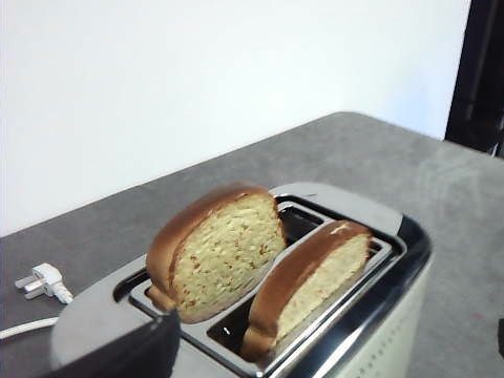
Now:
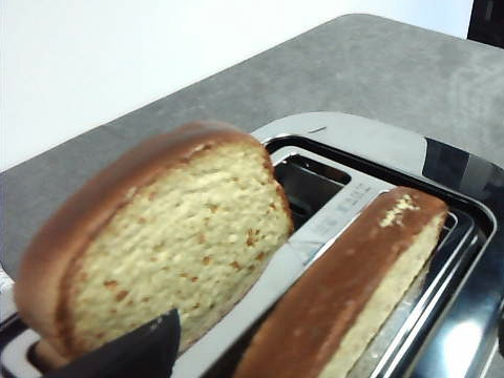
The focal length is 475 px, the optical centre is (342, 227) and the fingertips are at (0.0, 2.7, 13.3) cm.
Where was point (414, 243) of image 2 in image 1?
[346, 243]
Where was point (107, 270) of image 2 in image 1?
[193, 250]
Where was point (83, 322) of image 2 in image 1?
[178, 275]
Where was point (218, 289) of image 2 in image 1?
[241, 277]
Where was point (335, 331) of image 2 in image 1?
[304, 273]
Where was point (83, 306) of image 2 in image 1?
[180, 266]
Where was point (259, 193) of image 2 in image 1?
[269, 224]
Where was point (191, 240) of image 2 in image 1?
[232, 244]
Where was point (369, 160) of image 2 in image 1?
[336, 211]
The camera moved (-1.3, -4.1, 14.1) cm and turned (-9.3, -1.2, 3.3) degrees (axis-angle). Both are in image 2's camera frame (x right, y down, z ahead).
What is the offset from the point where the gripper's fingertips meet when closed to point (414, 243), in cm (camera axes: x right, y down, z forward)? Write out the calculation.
Match in image 1: (346, 243)
Lens distortion: small
Corrected for the turn = (346, 243) rotated by (9.3, 1.2, -3.3) degrees = (355, 165)
Parallax in y = 165 − 243 = -78 px
Pixels from centre = 165 − 227 = -62 px
Depth = (focal length × move down − pixels from centre × move ahead) / parallax = (475 × (-4.1) − (-62) × 14.1) / (-78) = (-1947.5 − (-874.2)) / (-78) = -1073.3 / (-78) = 13.8 cm
Right of the camera = (x − centre x) × depth / focal length = (414 − 342) × 13.8 / 475 = 2.1 cm
Down from the camera = (y − centre y) × depth / focal length = (243 − 227) × 13.8 / 475 = 0.5 cm
From the fingertips = (right, down, depth) − fingertips = (2.1, 0.5, 13.8) − (0.0, 2.7, 13.3) = (2.1, -2.2, 0.5) cm
Between the fingers? no
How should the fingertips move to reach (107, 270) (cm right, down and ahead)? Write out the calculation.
Match in image 1: (193, 250)
Lens distortion: small
Corrected for the turn = (193, 250) rotated by (9.3, 1.2, -3.3) degrees = (203, 181)
Parallax in x = 203 − 107 = 96 px
Pixels from centre = 203 − 342 = -139 px
Depth = (focal length × move right − pixels from centre × move ahead) / parallax = (475 × (-1.3) − (-139) × 14.1) / 96 = (-617.5 − (-1959.9)) / 96 = 1342.4 / 96 = 14.0 cm
Right of the camera = (x − centre x) × depth / focal length = (107 − 342) × 14.0 / 475 = -6.9 cm
Down from the camera = (y − centre y) × depth / focal length = (270 − 227) × 14.0 / 475 = 1.3 cm
From the fingertips = (right, down, depth) − fingertips = (-6.9, 1.3, 14.0) − (0.0, 2.7, 13.3) = (-6.9, -1.4, 0.7) cm
Between the fingers? no
